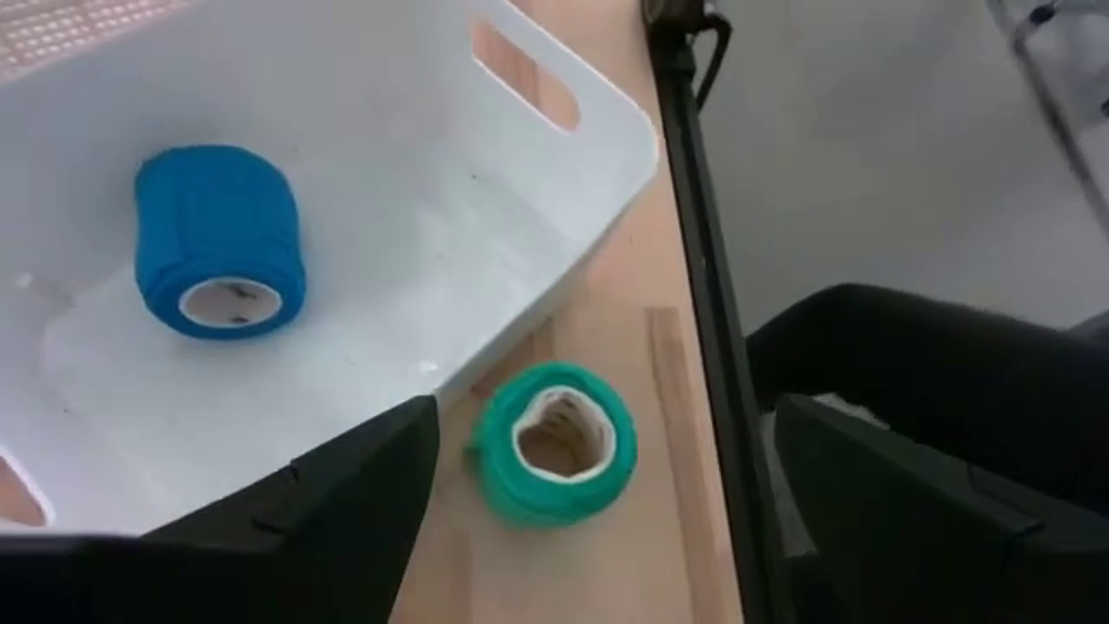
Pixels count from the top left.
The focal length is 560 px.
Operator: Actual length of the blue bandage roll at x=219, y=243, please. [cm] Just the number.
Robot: 6.9
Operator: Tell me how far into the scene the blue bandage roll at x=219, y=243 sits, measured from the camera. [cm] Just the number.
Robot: 17.7
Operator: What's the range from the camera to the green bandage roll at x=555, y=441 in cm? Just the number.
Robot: 21.9
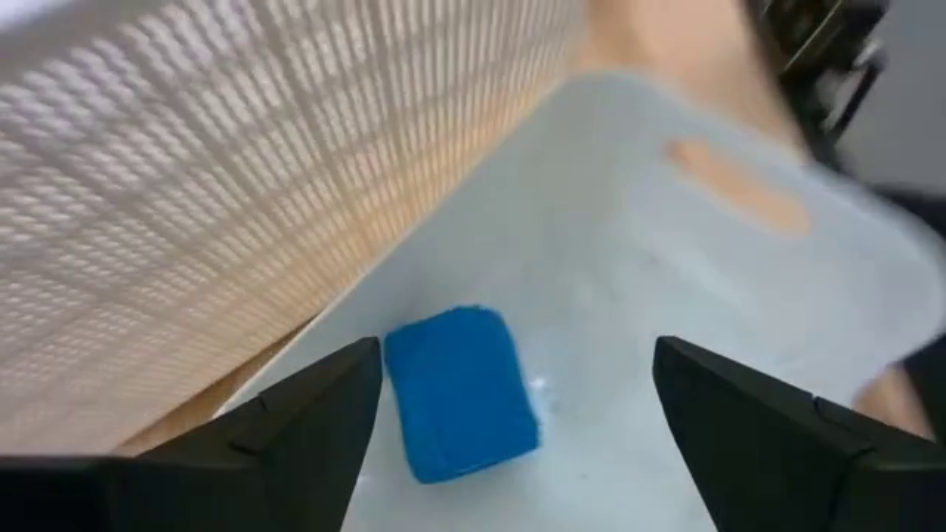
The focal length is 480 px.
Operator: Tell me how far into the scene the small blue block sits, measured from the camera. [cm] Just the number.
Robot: 16.5
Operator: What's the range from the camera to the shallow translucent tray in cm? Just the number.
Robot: 22.8
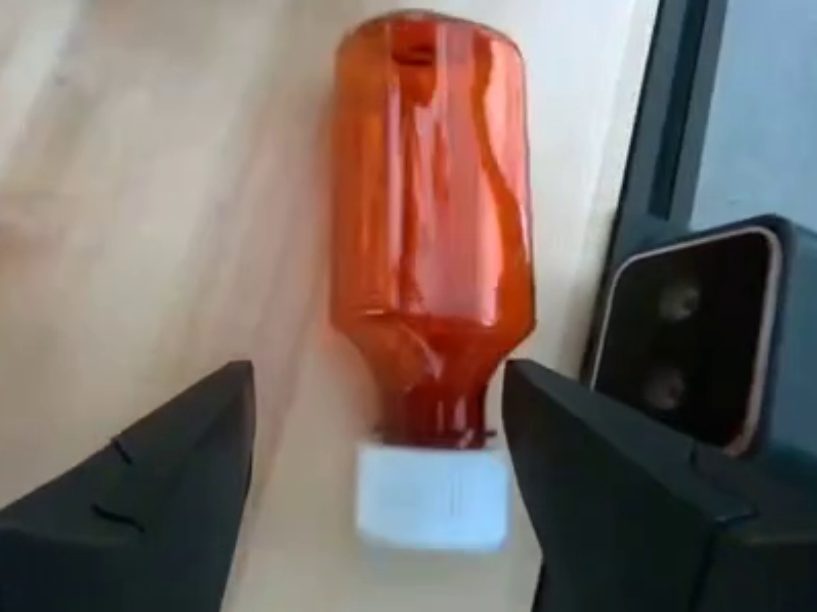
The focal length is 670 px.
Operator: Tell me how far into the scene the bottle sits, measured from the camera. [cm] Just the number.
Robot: 13.3
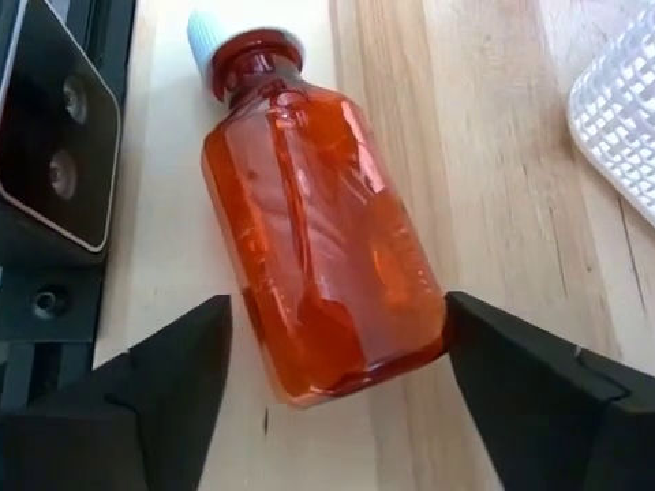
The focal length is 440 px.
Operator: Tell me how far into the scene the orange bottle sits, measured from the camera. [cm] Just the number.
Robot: 9.5
